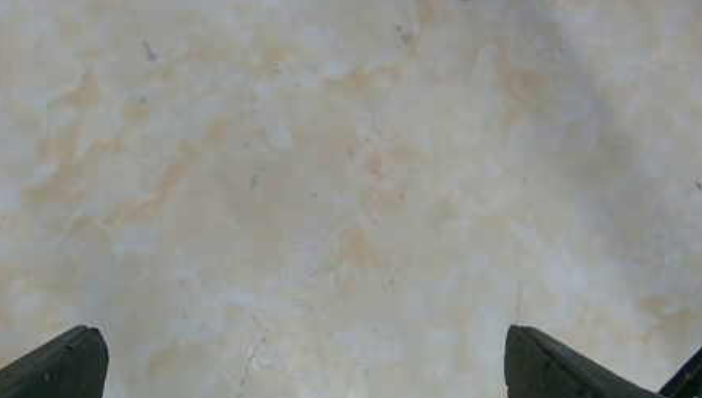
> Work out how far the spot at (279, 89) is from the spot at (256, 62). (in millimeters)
18mm
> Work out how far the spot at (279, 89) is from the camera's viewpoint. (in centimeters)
Approximately 36.9cm.
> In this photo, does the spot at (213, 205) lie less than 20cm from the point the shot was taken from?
No.
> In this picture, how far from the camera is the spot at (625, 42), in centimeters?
Maybe 51.3cm.
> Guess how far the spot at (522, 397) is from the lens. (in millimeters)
The depth is 137mm.
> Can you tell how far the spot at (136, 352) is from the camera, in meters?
The spot at (136, 352) sits about 0.298m away.
